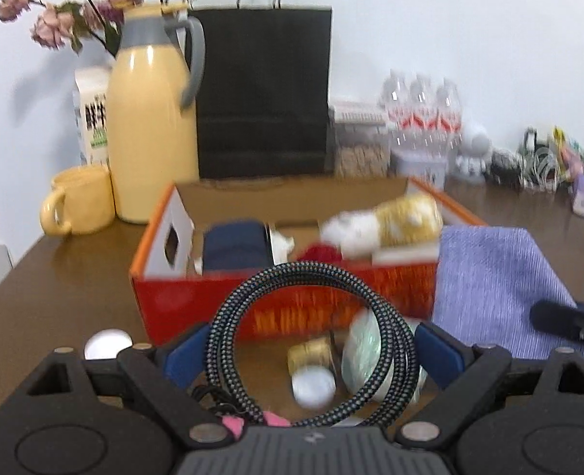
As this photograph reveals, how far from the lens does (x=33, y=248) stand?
0.425 meters

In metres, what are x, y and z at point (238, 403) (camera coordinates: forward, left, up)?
(0.119, 0.020, -0.059)

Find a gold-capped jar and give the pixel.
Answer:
(311, 358)

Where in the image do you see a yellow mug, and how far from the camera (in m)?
[75,199], 0.446 m

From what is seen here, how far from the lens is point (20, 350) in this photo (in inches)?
10.04

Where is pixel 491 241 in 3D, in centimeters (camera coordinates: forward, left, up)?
(21.1, -13.0, -0.3)

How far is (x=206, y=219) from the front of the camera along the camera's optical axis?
469 millimetres

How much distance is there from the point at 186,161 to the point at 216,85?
167 mm

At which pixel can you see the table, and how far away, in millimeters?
[75,283], 359 millimeters

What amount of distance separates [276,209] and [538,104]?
0.776 m

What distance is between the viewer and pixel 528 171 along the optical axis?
739 millimetres

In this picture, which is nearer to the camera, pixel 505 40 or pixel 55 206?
pixel 55 206

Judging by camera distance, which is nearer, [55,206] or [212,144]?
[55,206]

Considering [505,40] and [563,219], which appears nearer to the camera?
[563,219]

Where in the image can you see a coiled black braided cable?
(313, 297)

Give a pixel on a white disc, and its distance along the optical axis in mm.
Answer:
(107, 343), 255 mm

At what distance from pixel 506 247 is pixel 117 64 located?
0.510 metres

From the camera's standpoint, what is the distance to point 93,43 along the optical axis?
593 mm

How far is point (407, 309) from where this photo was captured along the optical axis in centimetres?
29.7

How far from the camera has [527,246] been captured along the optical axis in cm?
19.6

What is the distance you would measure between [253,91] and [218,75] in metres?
0.069

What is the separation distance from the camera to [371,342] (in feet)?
0.722
